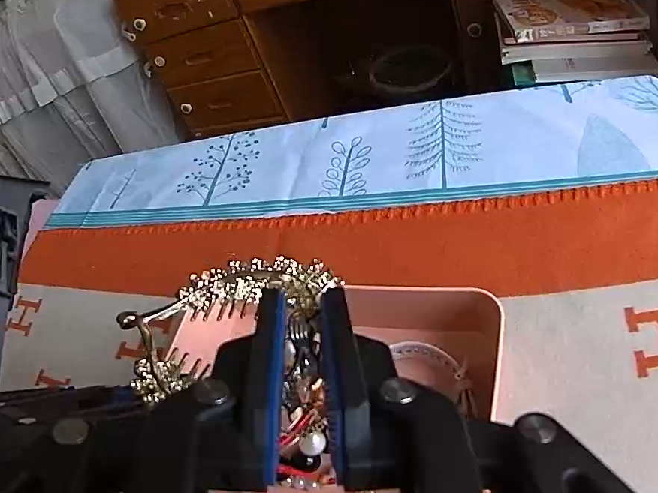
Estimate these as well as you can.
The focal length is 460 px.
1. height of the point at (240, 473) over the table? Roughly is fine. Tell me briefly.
It's 17 cm up.
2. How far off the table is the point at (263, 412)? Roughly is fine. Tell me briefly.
Its height is 17 cm.
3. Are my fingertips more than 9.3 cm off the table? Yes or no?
yes
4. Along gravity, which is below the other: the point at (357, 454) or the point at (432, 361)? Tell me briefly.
The point at (432, 361) is lower.
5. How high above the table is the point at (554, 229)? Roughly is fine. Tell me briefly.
It's 0 cm up.
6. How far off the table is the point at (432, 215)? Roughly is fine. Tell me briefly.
It's 0 cm up.
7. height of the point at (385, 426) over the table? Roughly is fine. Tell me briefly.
It's 16 cm up.
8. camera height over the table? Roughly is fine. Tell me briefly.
The camera is at 24 cm.
